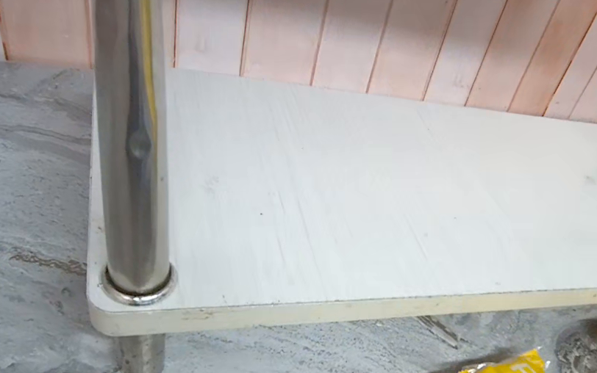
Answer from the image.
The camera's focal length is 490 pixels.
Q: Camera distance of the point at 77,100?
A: Somewhere near 43.1 centimeters.
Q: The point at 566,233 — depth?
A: Estimated at 33.2 centimeters.
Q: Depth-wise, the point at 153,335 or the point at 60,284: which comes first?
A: It looks like the point at 153,335 is nearer.
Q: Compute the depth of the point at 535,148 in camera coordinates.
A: Roughly 41.3 centimeters.
